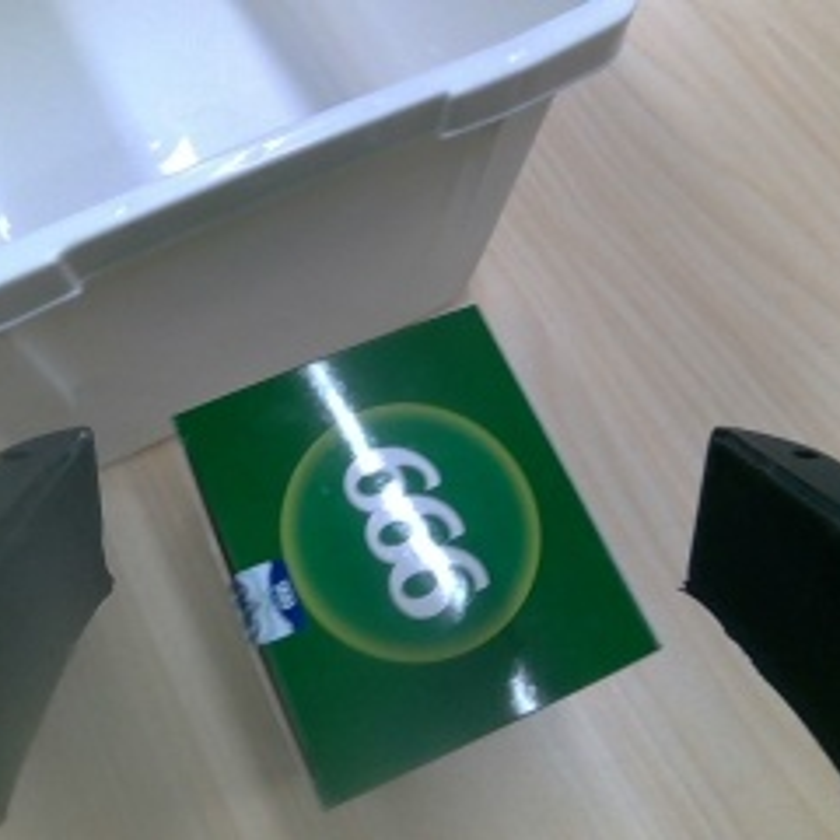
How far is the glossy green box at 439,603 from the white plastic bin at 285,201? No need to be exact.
Looks like 9 centimeters.

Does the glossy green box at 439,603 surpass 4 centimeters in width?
Yep

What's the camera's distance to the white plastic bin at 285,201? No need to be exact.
The white plastic bin at 285,201 sits about 15 centimeters away.

